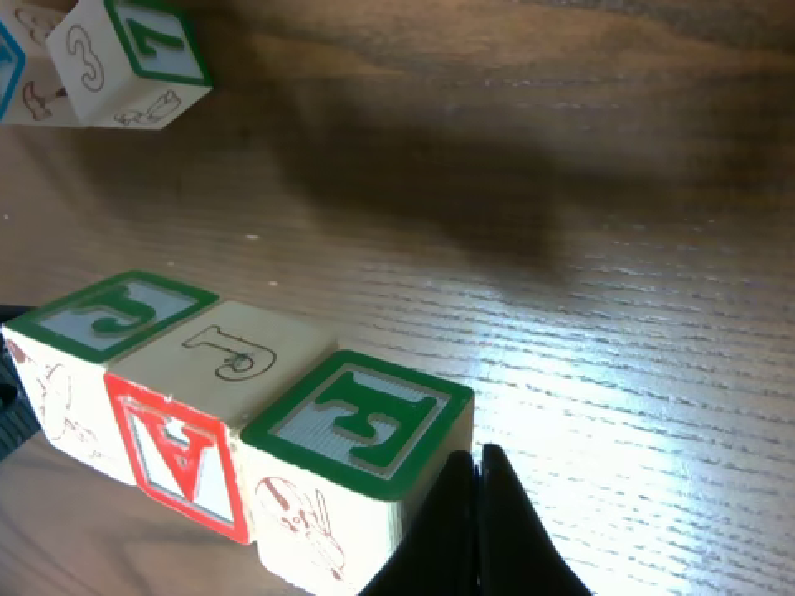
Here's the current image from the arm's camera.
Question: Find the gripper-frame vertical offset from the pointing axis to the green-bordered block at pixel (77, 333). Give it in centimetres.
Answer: Go 2.2 cm up.

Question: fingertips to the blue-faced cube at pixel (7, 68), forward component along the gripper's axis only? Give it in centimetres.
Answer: That'd be 11.5 cm.

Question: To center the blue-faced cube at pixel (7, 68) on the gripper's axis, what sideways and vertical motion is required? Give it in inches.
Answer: It's 5.8 in to the left and 2.6 in up.

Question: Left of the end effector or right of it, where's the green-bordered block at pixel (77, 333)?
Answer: Left, that's it.

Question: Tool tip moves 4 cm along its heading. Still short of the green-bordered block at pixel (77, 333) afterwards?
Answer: No.

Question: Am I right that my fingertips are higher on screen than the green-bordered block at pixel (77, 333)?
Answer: No.

